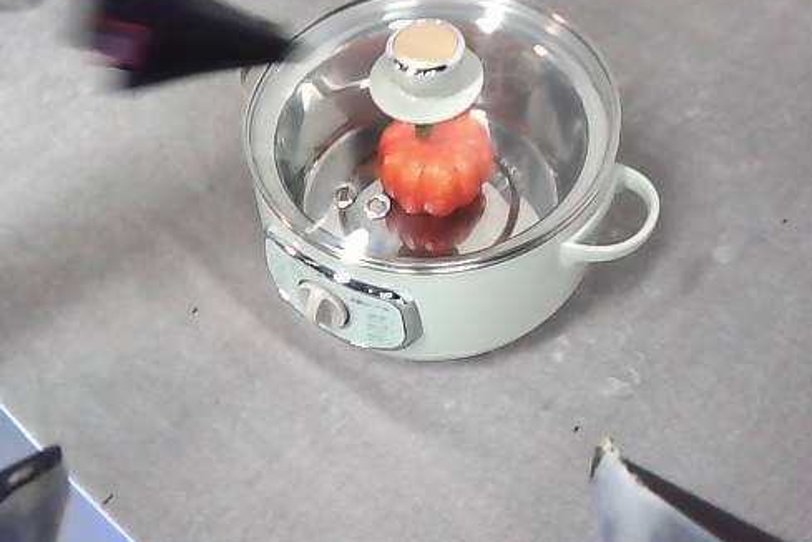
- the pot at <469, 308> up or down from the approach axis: down
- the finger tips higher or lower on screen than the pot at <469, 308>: lower
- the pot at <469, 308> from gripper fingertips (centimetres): 34.2
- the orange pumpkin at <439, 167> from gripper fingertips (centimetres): 39.8
